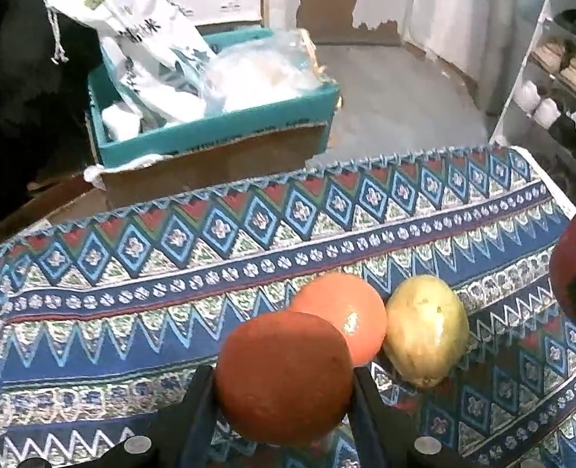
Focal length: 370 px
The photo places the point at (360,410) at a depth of 0.09m.
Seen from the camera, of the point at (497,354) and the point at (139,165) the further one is the point at (139,165).
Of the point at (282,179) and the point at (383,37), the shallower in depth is the point at (282,179).
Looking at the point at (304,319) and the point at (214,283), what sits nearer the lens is the point at (304,319).
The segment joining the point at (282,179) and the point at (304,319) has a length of 0.24m.
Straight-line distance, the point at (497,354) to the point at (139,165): 0.45m.
